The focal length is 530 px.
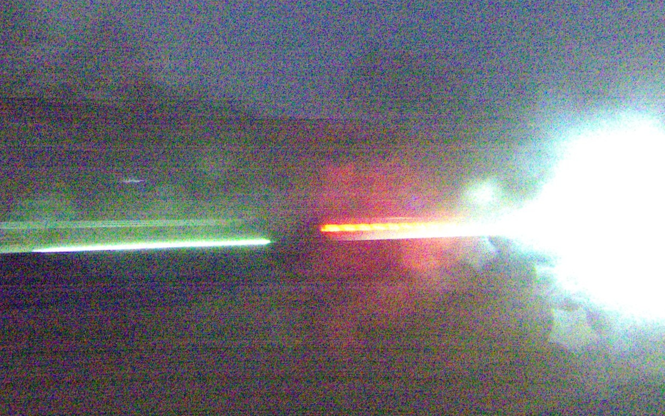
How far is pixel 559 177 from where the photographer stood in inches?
2153

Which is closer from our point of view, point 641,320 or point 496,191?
point 641,320

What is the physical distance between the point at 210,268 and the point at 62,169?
27564mm

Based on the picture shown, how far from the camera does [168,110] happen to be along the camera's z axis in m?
34.3

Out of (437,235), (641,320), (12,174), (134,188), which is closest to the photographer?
(641,320)

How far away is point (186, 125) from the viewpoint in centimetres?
3517

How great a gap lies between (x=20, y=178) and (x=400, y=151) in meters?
29.6

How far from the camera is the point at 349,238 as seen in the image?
18.6 ft

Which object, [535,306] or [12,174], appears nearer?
[535,306]

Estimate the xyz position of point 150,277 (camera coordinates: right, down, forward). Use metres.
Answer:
(-1.55, 0.57, 4.40)

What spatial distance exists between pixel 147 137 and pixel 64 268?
31765 mm

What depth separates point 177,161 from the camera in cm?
3290

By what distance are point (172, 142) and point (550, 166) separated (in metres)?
36.4

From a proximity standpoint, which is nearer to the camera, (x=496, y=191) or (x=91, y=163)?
(x=91, y=163)

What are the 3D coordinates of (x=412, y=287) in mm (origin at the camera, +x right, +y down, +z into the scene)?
(513, 490, 3464)

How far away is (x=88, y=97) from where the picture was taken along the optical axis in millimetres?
29082

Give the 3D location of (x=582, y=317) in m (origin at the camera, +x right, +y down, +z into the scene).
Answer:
(2.03, 0.85, 4.47)

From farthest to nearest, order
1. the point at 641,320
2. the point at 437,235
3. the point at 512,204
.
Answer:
the point at 512,204 > the point at 437,235 > the point at 641,320

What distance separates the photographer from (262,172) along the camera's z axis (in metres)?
34.7

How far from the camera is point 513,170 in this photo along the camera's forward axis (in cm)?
5030

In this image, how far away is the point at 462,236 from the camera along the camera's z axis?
260 inches

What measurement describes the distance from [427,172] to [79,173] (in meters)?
27.0

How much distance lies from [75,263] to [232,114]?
33.7 metres
